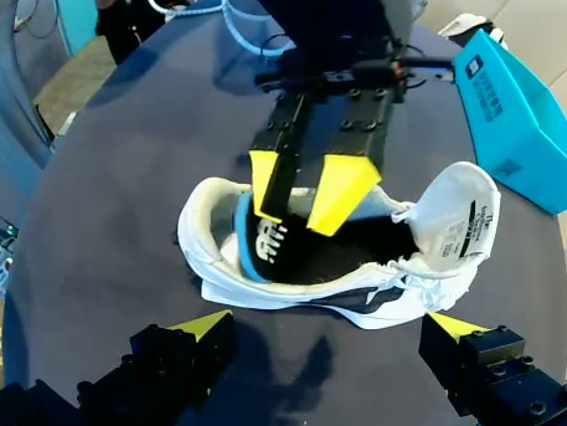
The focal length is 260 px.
z offset the spot at <282, 211> from the spot at <360, 103>:
27 mm
farther item, the spot at <251, 417> vs the spot at <380, 34>:
The spot at <251, 417>
the spot at <221, 82> camera distance:
332 mm
the spot at <160, 272> camera range:
228 mm
the spot at <118, 213> z distance from camera:
242 mm
